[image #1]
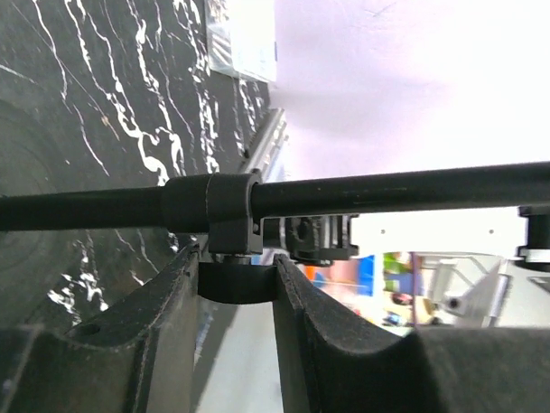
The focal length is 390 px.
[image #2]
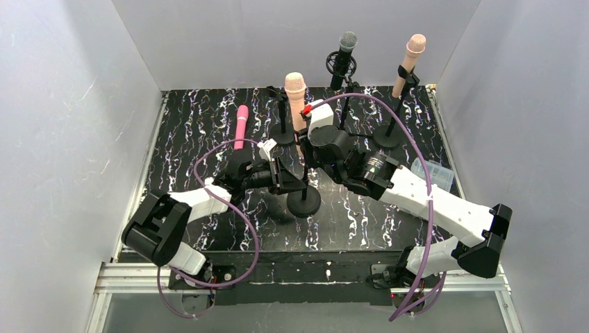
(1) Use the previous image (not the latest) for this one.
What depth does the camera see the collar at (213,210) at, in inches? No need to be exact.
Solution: 5 in
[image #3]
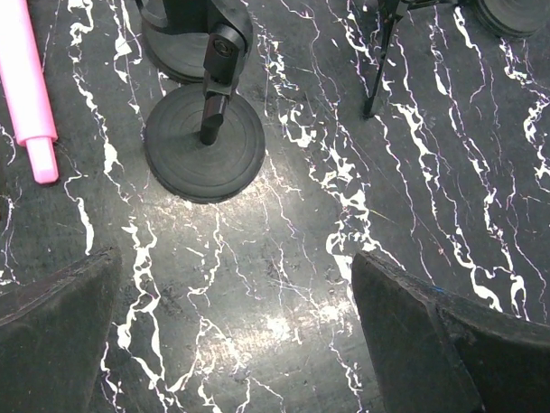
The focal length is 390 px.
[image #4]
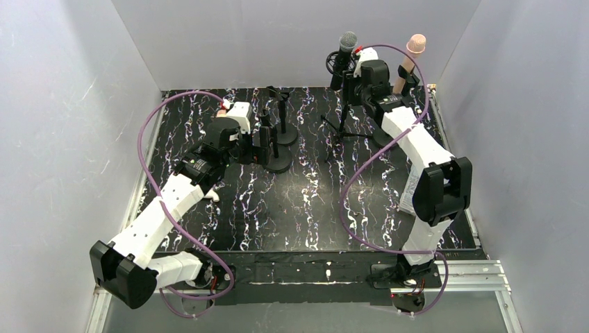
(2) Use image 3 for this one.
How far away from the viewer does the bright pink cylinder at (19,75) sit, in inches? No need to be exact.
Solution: 12 in
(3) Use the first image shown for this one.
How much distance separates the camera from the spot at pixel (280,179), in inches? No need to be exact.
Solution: 29 in
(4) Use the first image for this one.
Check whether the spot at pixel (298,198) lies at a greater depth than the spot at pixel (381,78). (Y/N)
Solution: N
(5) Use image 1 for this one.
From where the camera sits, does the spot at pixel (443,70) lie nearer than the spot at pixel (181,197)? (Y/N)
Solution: N
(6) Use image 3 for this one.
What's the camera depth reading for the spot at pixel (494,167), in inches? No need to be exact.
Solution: 18 in
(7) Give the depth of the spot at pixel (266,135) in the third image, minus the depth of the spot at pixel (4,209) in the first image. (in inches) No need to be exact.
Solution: 9 in
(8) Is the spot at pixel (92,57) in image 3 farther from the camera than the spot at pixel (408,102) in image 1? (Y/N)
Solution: N
